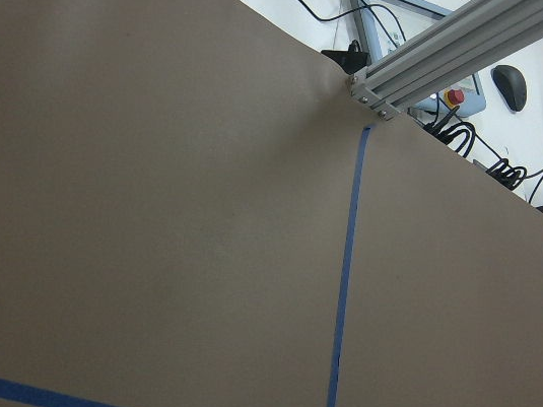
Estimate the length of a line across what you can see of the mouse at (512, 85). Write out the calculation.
Physical size ≈ 5.9 cm
Edges: (500, 92), (524, 79)
Size in pixels = sqrt((524 - 500)^2 + (92 - 79)^2) = 27 px
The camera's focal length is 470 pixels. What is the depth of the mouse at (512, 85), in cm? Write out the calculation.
Depth = focal length * physical size / size in pixels = 470 * 5.9 / 27 = 102.7 cm
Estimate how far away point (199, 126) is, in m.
0.423
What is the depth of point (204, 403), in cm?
35.1
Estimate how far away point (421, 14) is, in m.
0.859
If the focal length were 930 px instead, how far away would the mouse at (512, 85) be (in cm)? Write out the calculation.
Depth = focal length * physical size / size in pixels = 930 * 5.9 / 27 = 203.2 cm
